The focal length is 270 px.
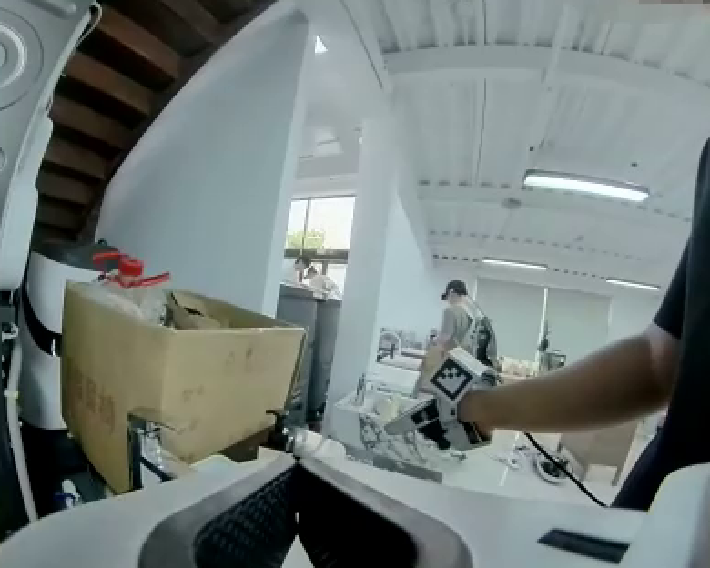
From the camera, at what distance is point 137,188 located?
1423 mm

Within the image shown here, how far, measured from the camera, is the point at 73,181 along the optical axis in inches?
48.34

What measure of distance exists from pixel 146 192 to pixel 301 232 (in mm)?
2712

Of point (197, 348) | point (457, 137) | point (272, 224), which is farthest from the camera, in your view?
point (457, 137)

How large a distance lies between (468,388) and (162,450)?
1.653ft

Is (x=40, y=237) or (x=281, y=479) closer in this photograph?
(x=281, y=479)

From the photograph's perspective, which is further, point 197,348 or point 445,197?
point 445,197

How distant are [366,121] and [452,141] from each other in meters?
1.025

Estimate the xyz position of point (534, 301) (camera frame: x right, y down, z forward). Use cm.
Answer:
(351.0, 25.7, 512.9)

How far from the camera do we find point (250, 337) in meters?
0.596

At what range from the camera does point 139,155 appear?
1.482m

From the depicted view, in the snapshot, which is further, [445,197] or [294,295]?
[445,197]

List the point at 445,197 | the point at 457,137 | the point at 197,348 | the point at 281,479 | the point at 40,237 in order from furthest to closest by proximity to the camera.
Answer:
the point at 445,197 → the point at 457,137 → the point at 40,237 → the point at 197,348 → the point at 281,479

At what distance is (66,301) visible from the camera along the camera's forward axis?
516 mm

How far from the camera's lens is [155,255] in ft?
4.090

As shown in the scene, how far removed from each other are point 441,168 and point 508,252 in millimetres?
2391

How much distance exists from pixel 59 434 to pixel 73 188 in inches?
63.98

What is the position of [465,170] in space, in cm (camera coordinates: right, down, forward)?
(122.4, -124.4, 296.5)

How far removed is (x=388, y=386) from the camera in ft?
5.763

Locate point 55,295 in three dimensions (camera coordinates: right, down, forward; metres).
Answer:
(-1.165, 0.005, 0.690)

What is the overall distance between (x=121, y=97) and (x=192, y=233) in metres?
0.931

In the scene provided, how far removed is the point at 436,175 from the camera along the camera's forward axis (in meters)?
3.215

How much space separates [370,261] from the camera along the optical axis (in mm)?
1786
